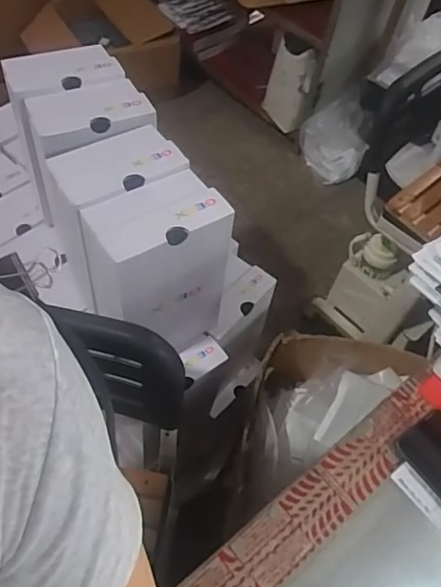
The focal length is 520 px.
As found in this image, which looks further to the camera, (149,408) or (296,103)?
(296,103)

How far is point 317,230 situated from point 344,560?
48.38 inches

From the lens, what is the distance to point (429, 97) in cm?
104.7

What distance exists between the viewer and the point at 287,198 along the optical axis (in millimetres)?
1690

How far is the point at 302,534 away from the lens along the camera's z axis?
51.4 cm

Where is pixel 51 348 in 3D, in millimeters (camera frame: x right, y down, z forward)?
(-72, 23, 220)

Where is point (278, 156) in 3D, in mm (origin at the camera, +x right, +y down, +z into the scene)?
(200, -471, 1787)

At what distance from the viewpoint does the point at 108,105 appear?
0.741 meters

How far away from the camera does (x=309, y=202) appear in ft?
5.529

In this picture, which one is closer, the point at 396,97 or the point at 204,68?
the point at 396,97

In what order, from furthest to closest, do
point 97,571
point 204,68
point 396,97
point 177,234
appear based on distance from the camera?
point 204,68
point 396,97
point 177,234
point 97,571

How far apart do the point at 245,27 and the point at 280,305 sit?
114.0 centimetres

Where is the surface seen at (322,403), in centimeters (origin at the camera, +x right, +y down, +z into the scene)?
(17.7, 19.1, 90.6)

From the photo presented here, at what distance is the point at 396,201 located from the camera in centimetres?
105.7

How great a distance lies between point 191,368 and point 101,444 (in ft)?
1.798

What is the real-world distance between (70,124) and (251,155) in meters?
1.136

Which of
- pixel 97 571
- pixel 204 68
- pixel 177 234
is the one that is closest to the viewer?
pixel 97 571

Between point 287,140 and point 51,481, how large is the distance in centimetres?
176.9

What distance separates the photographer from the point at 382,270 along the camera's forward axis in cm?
126.1

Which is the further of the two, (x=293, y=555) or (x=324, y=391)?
(x=324, y=391)

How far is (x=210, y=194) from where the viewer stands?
0.654 meters

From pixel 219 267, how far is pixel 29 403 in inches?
20.50

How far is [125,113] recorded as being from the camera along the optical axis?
73.1cm
